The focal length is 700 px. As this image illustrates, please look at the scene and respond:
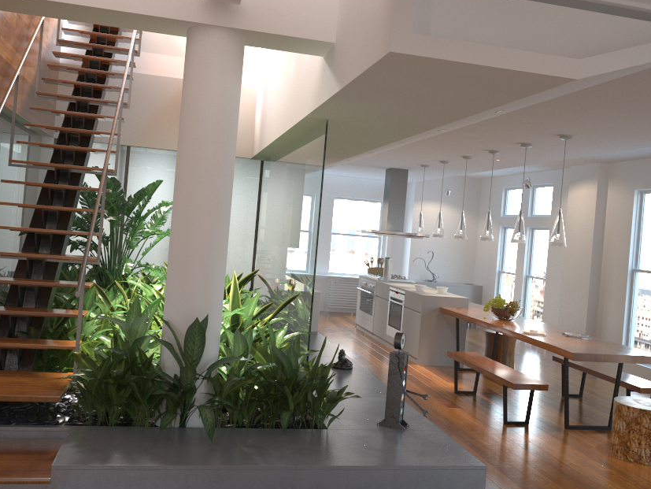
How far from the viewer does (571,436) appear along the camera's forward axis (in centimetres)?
566

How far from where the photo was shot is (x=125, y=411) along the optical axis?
405 cm

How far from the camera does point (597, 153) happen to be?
7.08 metres

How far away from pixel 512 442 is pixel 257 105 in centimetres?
452

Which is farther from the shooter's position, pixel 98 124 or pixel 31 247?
pixel 98 124

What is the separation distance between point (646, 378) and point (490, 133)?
3886 mm

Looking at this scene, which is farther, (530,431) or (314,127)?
(530,431)

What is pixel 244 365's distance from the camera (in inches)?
168

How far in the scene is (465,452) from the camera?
3.79 meters

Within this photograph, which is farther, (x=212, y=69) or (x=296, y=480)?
(x=212, y=69)

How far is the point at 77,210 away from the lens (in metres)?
5.15

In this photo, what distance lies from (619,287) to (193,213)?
6.70 m

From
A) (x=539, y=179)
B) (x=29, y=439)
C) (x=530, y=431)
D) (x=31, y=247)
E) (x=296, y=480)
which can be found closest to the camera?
(x=296, y=480)

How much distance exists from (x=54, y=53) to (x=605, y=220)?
22.8ft

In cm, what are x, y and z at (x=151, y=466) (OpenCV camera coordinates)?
(-79, 101, 323)

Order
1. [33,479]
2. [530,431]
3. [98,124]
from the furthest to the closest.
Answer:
[98,124]
[530,431]
[33,479]

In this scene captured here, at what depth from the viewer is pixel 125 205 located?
6944 millimetres

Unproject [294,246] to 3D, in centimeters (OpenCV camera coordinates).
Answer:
(-25, 1, 566)

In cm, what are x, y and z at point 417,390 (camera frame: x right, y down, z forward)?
(91, 144, 694)

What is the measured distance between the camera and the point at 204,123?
384 centimetres

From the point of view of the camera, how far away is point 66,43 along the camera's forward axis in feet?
23.0

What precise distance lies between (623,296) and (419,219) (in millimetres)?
2804

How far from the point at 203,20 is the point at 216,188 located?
92 centimetres
